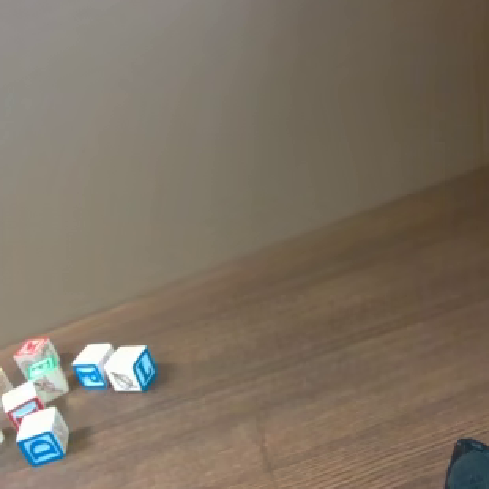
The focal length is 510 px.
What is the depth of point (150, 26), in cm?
53.9
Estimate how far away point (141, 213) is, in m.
0.61
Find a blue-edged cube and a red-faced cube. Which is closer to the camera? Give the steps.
Blue-edged cube: pixel (41, 439), depth ≈ 40.2 cm
Red-faced cube: pixel (21, 401), depth ≈ 45.0 cm
Compare the depths: 40.2 < 45.0
Closer to the camera: blue-edged cube
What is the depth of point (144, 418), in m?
0.42
